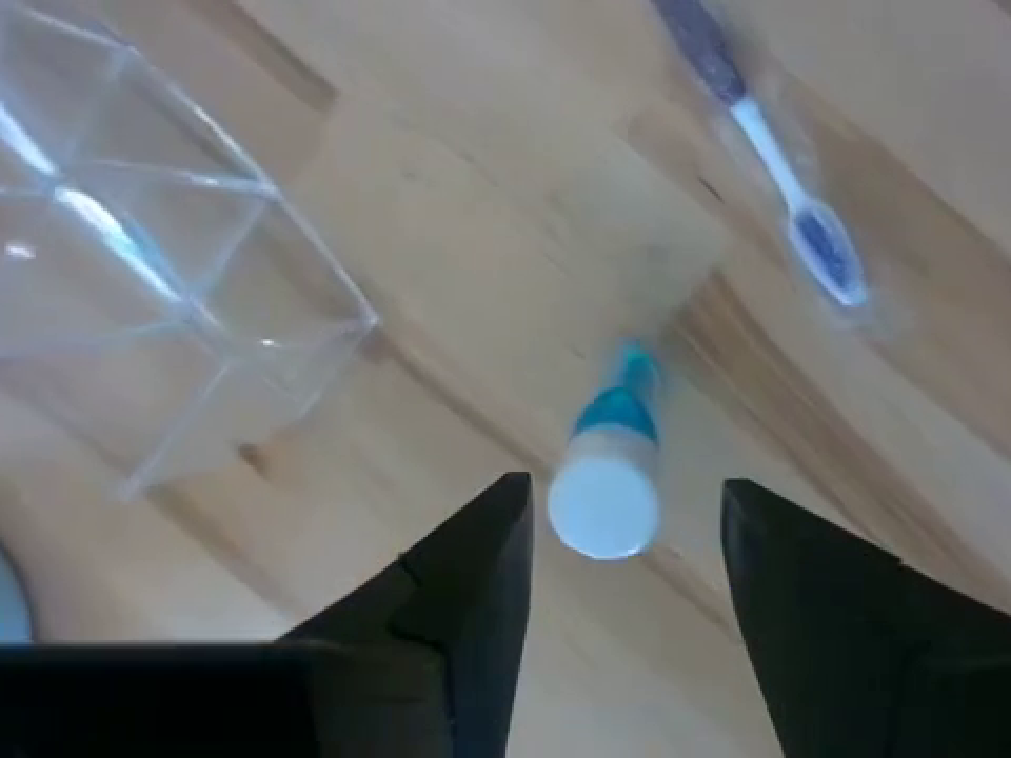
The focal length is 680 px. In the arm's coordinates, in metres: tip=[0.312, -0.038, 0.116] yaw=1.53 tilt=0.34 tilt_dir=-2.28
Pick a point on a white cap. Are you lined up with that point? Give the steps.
White cap: at (605, 493)
Going straight down, the gripper lands at: (647, 473)
Offset right in the image ~ -0.008 m
Offset up in the image ~ -0.004 m
Image right, in the arm's axes = (cos(yaw), sin(yaw)) = (cos(1.53), sin(1.53)) = (0.041, 0.999)
Image up, in the arm's axes = (-sin(yaw), cos(yaw)) = (-0.999, 0.041)
Move = offset right * image right + offset up * image up = -0.008 * (0.041, 0.999) + (-0.004) * (-0.999, 0.041) = (0.004, -0.008) m
Target = tip + move = (0.312, -0.038) + (0.004, -0.008) = (0.316, -0.046) m
Length of the move = sqrt(0.004**2 + (-0.008)**2) = 0.009 m
Lined up (within 0.02 m)? 0.009 < 0.02, so yes
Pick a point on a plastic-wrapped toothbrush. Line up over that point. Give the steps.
Plastic-wrapped toothbrush: at (816, 230)
Going straight down, the gripper lands at: (647, 473)
Offset right in the image ~ 0.034 m
Offset up in the image ~ 0.050 m
Image right, in the arm's axes = (cos(yaw), sin(yaw)) = (cos(1.53), sin(1.53)) = (0.041, 0.999)
Image up, in the arm's axes = (-sin(yaw), cos(yaw)) = (-0.999, 0.041)
Move = offset right * image right + offset up * image up = 0.034 * (0.041, 0.999) + 0.050 * (-0.999, 0.041) = (-0.049, 0.036) m
Target = tip + move = (0.312, -0.038) + (-0.049, 0.036) = (0.263, -0.002) m
Length of the move = sqrt((-0.049)**2 + 0.036**2) = 0.061 m
Lined up before moving (within 0.02 m)? 0.061 >= 0.02, so no
